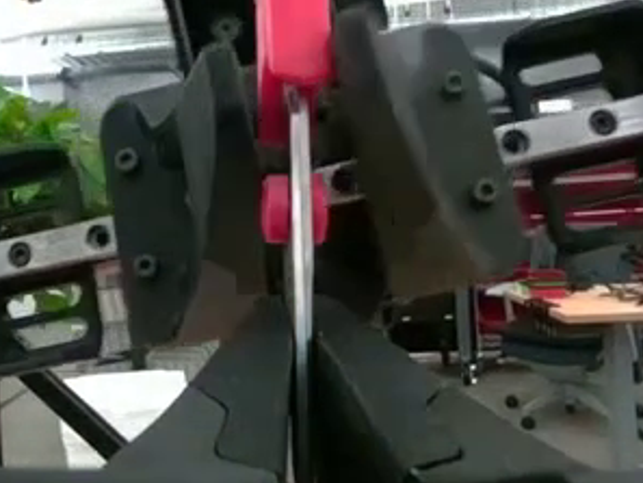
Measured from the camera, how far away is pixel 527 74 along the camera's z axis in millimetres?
185

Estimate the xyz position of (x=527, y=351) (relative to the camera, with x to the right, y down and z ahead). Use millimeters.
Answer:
(1023, 554, 3775)

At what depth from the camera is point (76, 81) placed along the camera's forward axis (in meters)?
4.530

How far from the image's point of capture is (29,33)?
4267 mm

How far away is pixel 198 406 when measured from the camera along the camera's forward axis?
0.069 metres

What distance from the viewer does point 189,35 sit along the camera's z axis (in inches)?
7.85

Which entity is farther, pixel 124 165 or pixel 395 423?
pixel 124 165

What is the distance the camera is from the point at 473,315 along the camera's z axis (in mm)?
4453

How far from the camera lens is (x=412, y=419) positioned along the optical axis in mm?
70

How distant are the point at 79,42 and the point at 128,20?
1.232 ft

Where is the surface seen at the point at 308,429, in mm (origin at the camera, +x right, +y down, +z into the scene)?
(-2, 24, 93)

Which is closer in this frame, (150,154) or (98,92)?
(150,154)

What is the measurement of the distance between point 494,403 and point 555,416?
0.357 meters

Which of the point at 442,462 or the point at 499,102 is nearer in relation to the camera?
the point at 442,462

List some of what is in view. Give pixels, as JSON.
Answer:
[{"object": "metal blade", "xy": [302, 260]}]

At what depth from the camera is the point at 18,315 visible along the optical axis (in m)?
0.176

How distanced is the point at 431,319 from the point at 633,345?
1961mm

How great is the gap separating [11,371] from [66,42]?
186.88 inches
